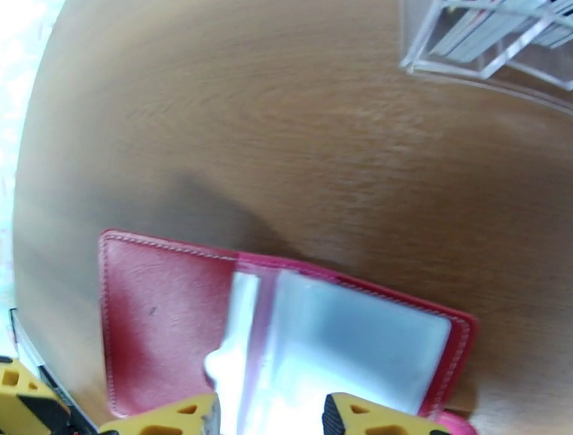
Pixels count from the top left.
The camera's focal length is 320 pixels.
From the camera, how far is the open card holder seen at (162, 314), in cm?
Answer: 12.0 cm
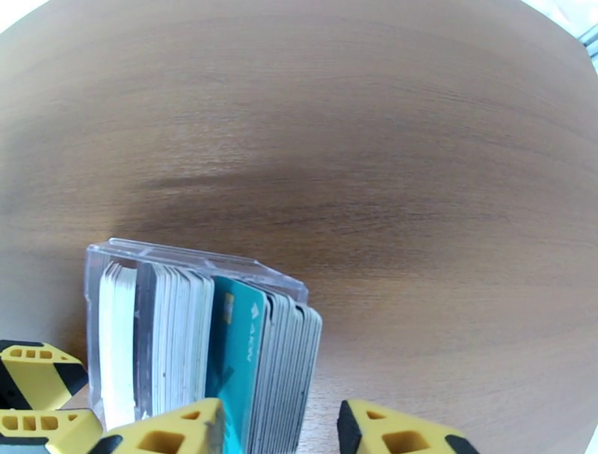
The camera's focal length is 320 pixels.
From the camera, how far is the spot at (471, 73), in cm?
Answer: 17.3 cm
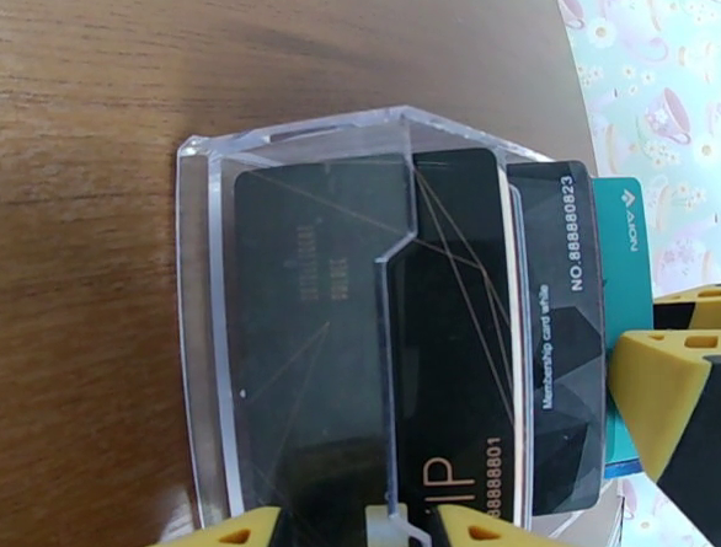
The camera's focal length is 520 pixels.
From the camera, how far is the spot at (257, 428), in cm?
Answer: 9.2 cm
